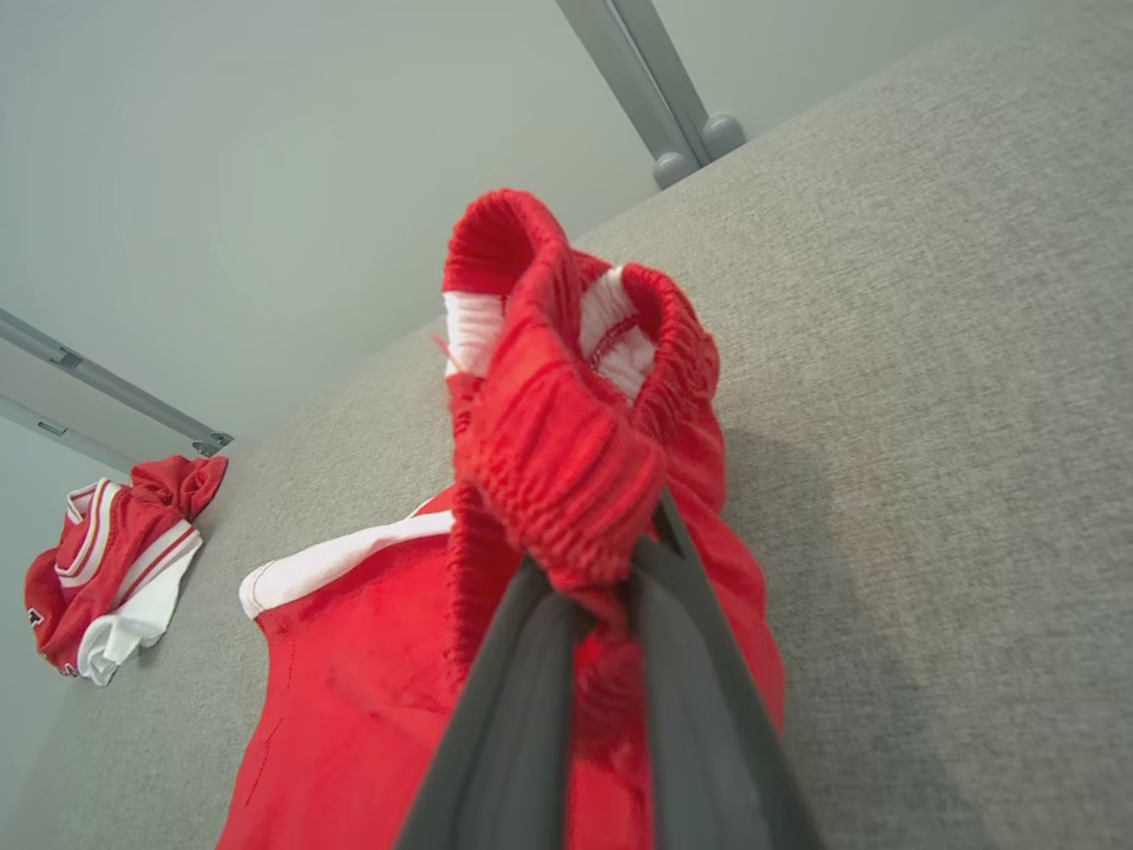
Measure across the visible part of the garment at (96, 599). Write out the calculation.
Real span ≈ 16.5 cm
Edge pixels: (67, 674), (151, 463)
Span in the image = √((151 - 67)² + (674 - 463)²) = 227 px
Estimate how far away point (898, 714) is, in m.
0.13
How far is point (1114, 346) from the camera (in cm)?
14.2
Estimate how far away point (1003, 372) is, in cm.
15.5
